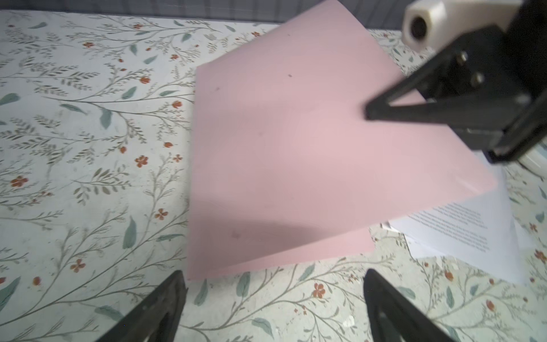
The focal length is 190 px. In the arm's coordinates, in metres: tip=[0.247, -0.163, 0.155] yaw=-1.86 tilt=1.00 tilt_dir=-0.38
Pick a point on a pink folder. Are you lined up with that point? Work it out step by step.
Pink folder: at (302, 173)
Going straight down, the gripper lands at: (252, 286)
Offset right in the picture ≈ 0.032 m
Offset up in the picture ≈ 0.076 m
Picture right, in the arm's axes = (cos(yaw), sin(yaw)) = (cos(-1.86), sin(-1.86)) = (-0.285, -0.958)
Picture up, in the arm's axes = (-sin(yaw), cos(yaw)) = (0.958, -0.285)
Move = offset right · picture right + offset up · picture up = 0.032 · (-0.285, -0.958) + 0.076 · (0.958, -0.285) = (0.064, -0.052) m
Target = tip + move = (0.247, -0.163) + (0.064, -0.052) = (0.311, -0.215) m
Distance to move = √(0.064² + (-0.052)²) = 0.082 m
Lined up (within 0.02 m)? 0.082 ≥ 0.02, so no
